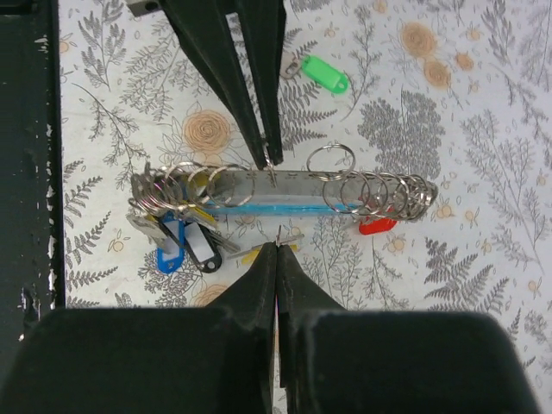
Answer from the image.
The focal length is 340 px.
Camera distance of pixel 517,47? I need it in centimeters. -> Somewhere near 36.4cm.
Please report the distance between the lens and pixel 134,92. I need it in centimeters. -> Maybe 27.9cm.
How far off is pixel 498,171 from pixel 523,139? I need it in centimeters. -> Close to 5.0cm.
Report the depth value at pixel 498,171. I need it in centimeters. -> The depth is 32.9cm.
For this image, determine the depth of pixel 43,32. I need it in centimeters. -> Estimated at 27.4cm.
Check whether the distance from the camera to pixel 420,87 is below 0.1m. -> No
